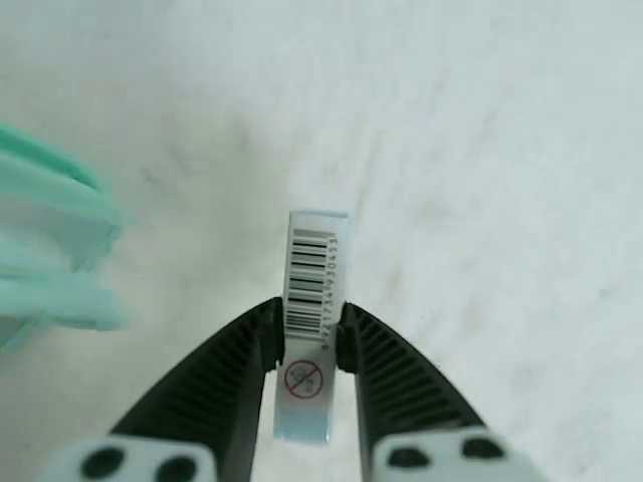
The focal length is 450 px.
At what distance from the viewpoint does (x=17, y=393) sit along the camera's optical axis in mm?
190

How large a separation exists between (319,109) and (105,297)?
11.8 centimetres

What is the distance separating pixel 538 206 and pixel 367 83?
87 mm

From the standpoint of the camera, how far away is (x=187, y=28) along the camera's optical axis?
18.7 centimetres

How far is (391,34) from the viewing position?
0.187 metres

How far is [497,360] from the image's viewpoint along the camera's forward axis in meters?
0.191

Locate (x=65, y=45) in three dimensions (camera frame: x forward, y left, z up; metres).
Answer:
(0.187, 0.110, 0.081)

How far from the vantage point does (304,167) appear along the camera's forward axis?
189 millimetres

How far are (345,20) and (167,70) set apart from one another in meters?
0.076

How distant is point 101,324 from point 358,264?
4.31 inches

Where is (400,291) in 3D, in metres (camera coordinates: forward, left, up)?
(0.190, -0.029, -0.021)

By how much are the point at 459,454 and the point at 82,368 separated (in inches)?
6.75

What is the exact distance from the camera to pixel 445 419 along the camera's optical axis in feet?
0.281

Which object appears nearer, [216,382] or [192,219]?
[216,382]

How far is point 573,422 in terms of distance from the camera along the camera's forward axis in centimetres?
19.2

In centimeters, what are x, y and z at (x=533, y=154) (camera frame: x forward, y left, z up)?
(18.9, -8.4, 3.6)

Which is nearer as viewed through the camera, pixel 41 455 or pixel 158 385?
pixel 158 385

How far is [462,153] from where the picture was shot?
0.189 metres

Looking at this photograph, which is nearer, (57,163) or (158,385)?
(158,385)

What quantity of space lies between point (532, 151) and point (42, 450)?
241 mm

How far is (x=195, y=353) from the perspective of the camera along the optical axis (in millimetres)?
104
